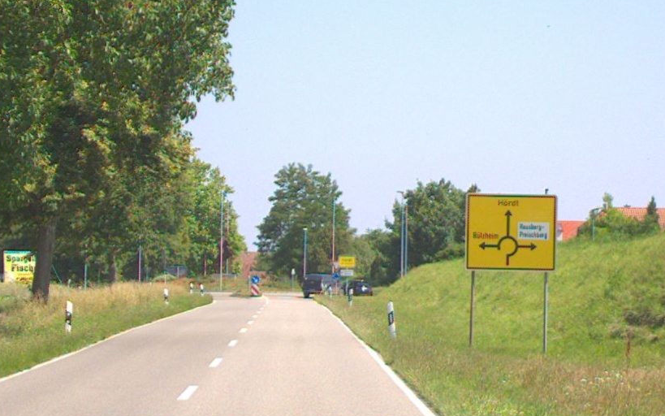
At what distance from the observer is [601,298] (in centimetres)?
6349

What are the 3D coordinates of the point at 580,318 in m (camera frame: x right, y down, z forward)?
(5.68, 2.51, 63.61)

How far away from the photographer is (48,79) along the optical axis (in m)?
54.2

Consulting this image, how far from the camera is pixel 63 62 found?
178 feet

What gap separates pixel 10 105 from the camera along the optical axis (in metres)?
53.8

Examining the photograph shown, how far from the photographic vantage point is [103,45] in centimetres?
5614

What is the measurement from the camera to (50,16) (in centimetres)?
5409

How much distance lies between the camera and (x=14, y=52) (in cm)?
5402

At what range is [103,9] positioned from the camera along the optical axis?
55867 mm

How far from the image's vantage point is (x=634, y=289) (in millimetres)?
61824

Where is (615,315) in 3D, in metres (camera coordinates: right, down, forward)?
(6.19, 2.33, 60.67)
